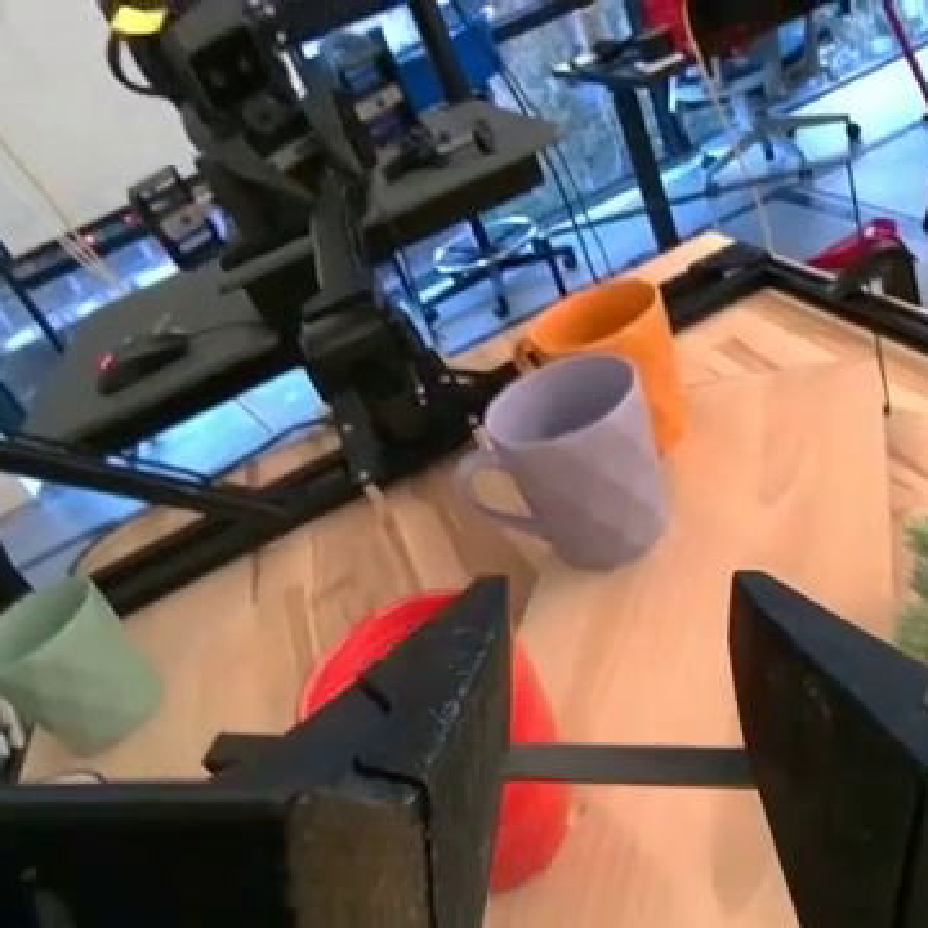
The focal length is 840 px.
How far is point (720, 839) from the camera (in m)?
0.326
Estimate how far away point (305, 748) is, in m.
0.062
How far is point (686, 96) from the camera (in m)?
3.395
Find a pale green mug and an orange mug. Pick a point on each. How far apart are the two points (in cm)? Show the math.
Pale green mug: pixel (58, 661), depth ~ 53.5 cm
Orange mug: pixel (586, 318), depth ~ 56.6 cm
Gap in the image plane ~ 41.0 cm
Depth gap = 56.6 - 53.5 = 3.1 cm
Distance = sqrt(gap in the image plane**2 + depth gap**2) = sqrt(41.0**2 + 3.1**2) = 41.1 cm
